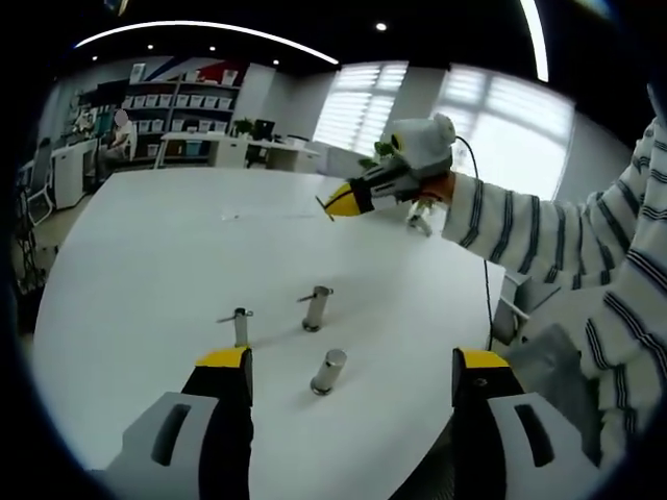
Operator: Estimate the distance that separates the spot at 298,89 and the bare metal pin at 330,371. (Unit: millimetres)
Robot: 5912 mm or so.
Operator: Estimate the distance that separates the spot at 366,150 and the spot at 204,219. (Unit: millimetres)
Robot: 3157 mm or so.
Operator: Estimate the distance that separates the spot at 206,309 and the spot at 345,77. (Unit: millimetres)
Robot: 4568 mm or so.
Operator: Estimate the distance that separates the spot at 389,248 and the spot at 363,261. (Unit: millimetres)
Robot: 149 mm or so.
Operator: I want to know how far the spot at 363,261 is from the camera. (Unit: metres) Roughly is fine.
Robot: It's 0.50 m away.
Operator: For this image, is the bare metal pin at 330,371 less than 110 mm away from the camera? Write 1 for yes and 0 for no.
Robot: 0
